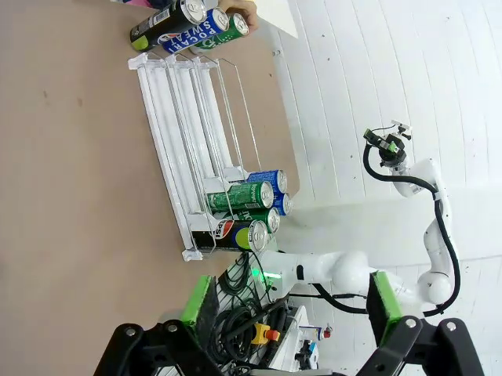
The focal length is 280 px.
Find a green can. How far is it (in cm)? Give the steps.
Position in the image: (246, 195)
Opposite edges: (208, 200), (273, 194)
Span in the image = √((273 - 208)² + (200 - 194)²) = 65 px
Real span ≈ 13.0 cm
Depth = focal length · real span / span in the image = 280 · 13.0 / 65 = 56.0 cm
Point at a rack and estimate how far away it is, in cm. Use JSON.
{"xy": [176, 84], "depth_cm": 51.9}
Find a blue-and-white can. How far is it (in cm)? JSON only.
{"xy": [276, 176], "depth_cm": 57.5}
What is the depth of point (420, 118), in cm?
155.8
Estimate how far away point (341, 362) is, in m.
2.459
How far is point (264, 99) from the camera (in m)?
0.885
